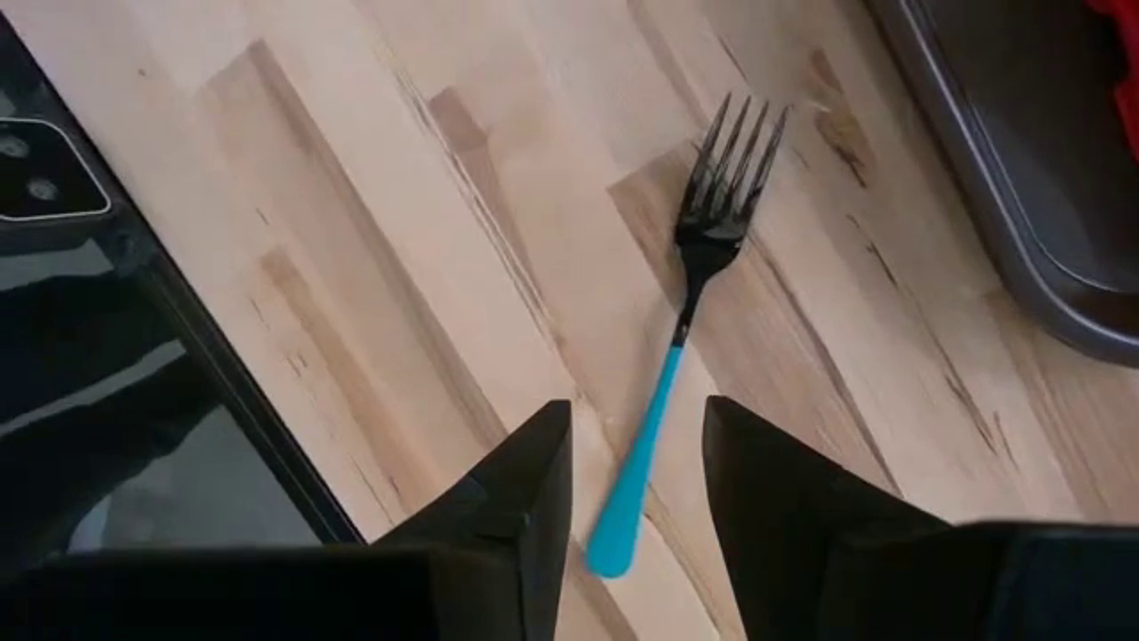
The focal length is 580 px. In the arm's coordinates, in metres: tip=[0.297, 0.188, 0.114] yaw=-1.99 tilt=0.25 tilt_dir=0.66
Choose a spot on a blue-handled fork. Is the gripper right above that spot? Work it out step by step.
Blue-handled fork: pixel (686, 339)
Spot straight below the gripper: (679, 293)
Error right in the image ≈ 0.004 m
Error up in the image ≈ -0.018 m
Image right, in the arm's axes = (cos(yaw), sin(yaw)) = (cos(-1.99), sin(-1.99)) = (-0.407, -0.913)
Image up, in the arm's axes = (-sin(yaw), cos(yaw)) = (0.913, -0.407)
Move = error right × image right + error up × image up = 0.004 × (-0.407, -0.913) + (-0.018) × (0.913, -0.407) = (-0.018, 0.004) m
New position = tip + move = (0.297, 0.188) + (-0.018, 0.004) = (0.279, 0.192) m
Length of the move = √((-0.018)² + 0.004²) = 0.018 m
Lined up (within 0.02 m)? 0.018 < 0.02, so yes
